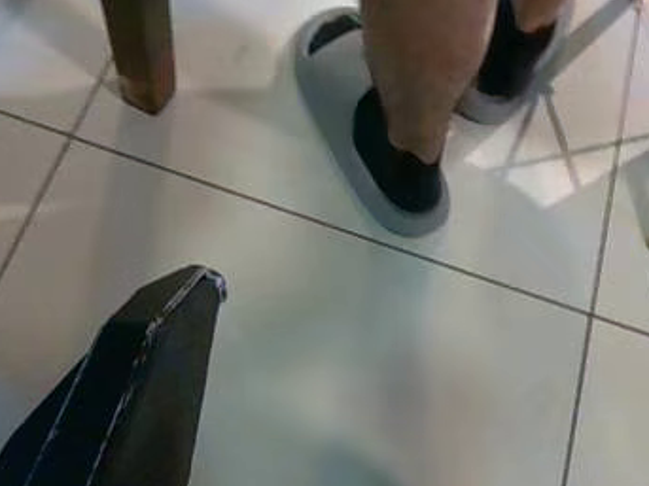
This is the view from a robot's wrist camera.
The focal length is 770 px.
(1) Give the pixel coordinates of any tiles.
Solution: column 369, row 367
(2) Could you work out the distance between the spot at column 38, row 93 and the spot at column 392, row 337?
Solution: 450 mm
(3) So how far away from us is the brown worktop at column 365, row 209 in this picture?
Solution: I can't spot any brown worktop.
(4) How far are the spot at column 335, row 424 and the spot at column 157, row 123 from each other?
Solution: 366 mm
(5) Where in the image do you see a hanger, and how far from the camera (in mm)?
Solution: I don't see any hanger in this image.
